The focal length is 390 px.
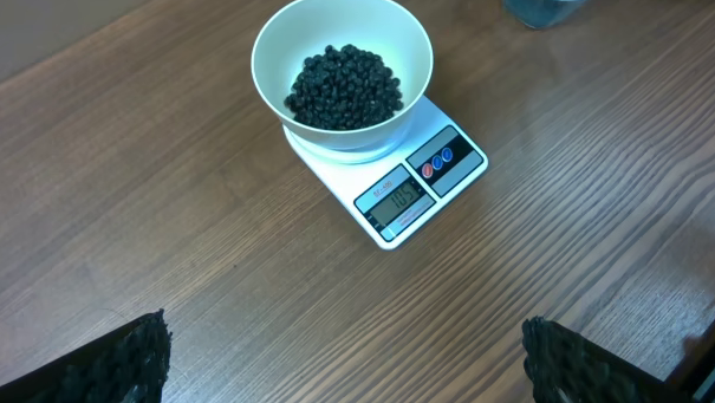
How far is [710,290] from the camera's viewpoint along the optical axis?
0.379 metres

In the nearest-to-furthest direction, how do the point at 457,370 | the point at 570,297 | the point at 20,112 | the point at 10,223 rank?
the point at 457,370, the point at 570,297, the point at 10,223, the point at 20,112

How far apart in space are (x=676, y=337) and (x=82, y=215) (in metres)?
0.614

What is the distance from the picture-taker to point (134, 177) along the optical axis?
423 millimetres

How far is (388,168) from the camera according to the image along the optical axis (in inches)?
15.66

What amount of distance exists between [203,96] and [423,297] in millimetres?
344

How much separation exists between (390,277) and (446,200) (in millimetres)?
96

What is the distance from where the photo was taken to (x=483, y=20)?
1.633 feet

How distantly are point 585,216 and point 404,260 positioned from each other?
0.199m

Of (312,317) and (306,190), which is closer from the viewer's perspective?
(312,317)

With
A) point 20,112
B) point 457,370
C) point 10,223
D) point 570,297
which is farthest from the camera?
point 20,112

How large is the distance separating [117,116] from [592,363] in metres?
0.520

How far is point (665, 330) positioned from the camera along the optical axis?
0.365m

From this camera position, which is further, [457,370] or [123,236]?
[123,236]

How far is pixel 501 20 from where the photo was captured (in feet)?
1.632

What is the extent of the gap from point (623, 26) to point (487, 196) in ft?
1.028

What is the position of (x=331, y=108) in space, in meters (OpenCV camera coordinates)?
(-0.026, -0.094, 0.387)

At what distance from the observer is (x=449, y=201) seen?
40.6 cm

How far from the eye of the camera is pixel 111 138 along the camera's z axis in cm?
44.1

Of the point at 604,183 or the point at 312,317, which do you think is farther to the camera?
the point at 604,183

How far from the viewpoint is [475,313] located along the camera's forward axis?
0.370 m

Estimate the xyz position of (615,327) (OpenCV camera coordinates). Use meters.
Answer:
(0.247, 0.121, 0.366)

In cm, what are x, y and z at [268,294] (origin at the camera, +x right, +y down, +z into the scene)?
(-8.7, 9.2, 37.7)
